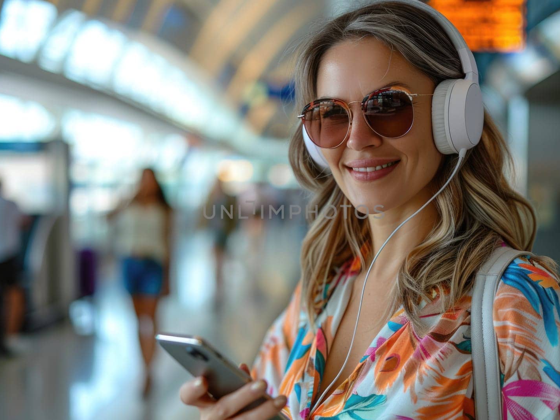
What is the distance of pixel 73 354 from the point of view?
6.10 m

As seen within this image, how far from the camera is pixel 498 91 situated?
25.2 ft

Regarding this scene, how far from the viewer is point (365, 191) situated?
4.27 feet

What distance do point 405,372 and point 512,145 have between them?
6907 mm

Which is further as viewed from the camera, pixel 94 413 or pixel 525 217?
pixel 94 413

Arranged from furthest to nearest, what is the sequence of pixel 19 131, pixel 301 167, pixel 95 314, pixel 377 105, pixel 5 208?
1. pixel 19 131
2. pixel 95 314
3. pixel 5 208
4. pixel 301 167
5. pixel 377 105

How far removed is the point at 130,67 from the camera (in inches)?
629

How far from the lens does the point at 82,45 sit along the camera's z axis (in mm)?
12323

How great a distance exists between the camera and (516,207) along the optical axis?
1.34 metres

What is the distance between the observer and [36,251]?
741 cm

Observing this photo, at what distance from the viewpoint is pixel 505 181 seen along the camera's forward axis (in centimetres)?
137

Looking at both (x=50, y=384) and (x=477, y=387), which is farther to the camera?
(x=50, y=384)

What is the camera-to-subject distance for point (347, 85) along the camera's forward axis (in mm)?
1299

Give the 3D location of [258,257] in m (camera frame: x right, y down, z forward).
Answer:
(-0.49, 1.08, 11.62)

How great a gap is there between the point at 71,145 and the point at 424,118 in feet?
25.0

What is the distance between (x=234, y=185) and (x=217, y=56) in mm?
10100

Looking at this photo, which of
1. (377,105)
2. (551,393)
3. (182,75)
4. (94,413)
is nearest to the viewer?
(551,393)

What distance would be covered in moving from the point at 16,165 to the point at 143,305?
377 cm

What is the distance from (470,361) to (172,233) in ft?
16.2

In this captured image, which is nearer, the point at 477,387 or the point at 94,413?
the point at 477,387

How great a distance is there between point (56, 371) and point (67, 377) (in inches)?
10.3

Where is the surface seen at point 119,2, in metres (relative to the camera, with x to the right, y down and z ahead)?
(-4.03, -5.20, 12.83)

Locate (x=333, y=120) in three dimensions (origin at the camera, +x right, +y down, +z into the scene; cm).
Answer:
(14, -23, 133)
